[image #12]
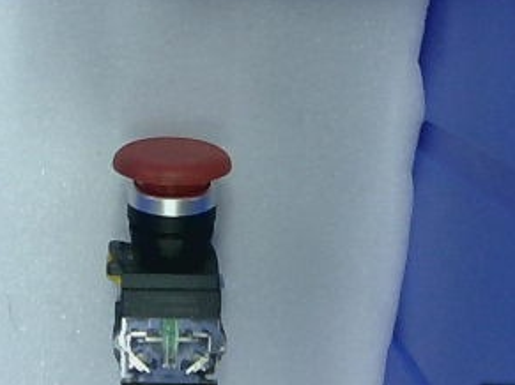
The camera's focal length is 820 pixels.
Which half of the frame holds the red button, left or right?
left
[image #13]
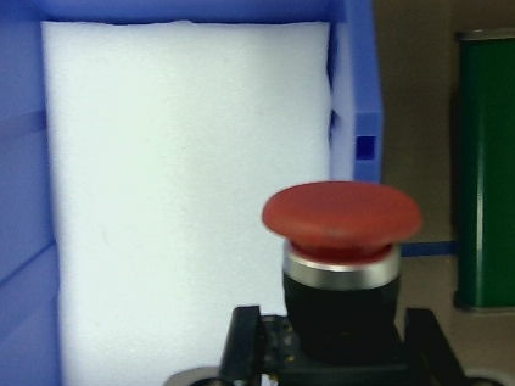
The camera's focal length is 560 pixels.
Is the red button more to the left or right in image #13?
right
